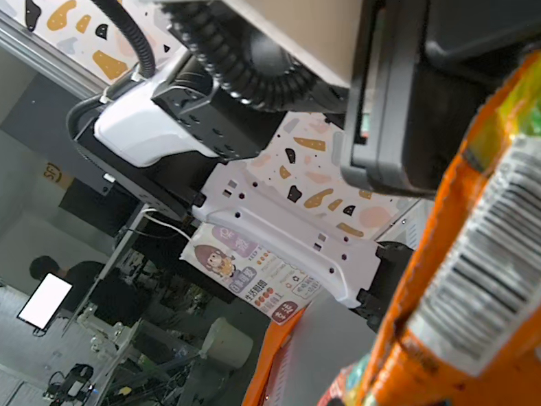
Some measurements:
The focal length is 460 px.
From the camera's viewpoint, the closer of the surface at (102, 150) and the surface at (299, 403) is the surface at (102, 150).
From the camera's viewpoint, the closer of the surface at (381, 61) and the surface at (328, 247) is the surface at (381, 61).
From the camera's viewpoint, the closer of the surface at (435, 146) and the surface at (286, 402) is the surface at (435, 146).
